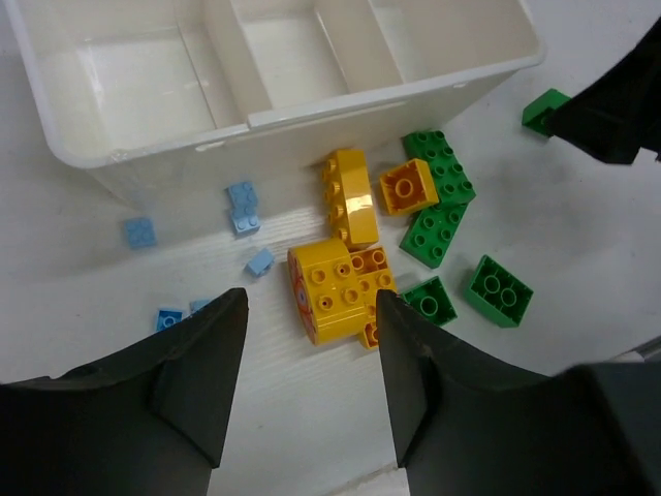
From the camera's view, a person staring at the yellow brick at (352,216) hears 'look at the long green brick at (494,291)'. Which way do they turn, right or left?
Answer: right
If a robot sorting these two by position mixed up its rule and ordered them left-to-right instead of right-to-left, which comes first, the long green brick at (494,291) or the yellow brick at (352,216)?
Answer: the yellow brick
